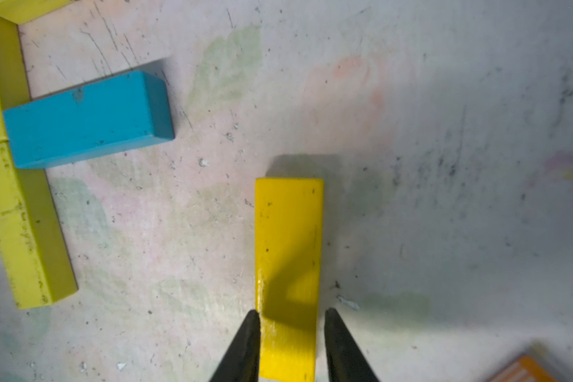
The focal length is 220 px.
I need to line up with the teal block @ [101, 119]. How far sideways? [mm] left: 94
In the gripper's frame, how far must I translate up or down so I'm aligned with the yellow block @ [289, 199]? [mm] up: 43
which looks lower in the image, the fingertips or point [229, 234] the fingertips
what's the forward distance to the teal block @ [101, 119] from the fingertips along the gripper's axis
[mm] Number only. 51
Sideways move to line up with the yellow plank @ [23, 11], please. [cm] left: 14.5
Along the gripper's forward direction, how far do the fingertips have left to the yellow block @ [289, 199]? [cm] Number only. 2.0
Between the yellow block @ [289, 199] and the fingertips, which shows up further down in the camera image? the fingertips
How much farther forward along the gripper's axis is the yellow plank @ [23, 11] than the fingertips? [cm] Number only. 8.5
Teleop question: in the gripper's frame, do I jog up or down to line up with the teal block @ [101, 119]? up
